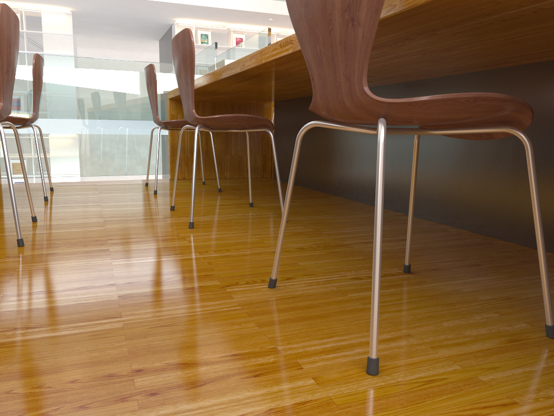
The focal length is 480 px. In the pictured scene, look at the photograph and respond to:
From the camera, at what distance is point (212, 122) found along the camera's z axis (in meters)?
1.74

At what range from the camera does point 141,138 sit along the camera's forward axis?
3.31 m

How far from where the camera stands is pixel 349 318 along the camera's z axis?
0.90 m

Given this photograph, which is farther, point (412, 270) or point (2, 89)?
point (2, 89)

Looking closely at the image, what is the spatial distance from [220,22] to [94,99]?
638cm

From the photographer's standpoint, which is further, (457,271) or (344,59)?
(457,271)

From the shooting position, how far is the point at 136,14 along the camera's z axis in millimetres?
8371

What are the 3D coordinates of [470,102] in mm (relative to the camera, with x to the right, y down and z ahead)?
(288, -157, 712)

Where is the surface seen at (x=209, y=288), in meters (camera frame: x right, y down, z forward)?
(-0.15, 0.18, 1.05)

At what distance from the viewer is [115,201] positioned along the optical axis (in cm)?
234

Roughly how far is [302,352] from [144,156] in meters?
2.82

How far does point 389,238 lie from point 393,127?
2.34 feet

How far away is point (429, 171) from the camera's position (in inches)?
75.0

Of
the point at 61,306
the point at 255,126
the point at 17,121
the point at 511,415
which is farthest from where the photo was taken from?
the point at 17,121

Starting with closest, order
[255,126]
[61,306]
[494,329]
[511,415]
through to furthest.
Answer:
[511,415] < [494,329] < [61,306] < [255,126]

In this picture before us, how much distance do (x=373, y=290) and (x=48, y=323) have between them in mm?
579

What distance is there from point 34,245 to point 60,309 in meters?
0.60

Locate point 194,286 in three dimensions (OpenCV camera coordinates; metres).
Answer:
(-0.18, 0.17, 1.07)

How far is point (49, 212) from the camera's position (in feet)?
6.54

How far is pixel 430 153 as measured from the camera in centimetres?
189

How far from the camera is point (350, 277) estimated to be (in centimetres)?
115

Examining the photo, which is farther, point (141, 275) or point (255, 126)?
point (255, 126)

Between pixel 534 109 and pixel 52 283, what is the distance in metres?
1.41
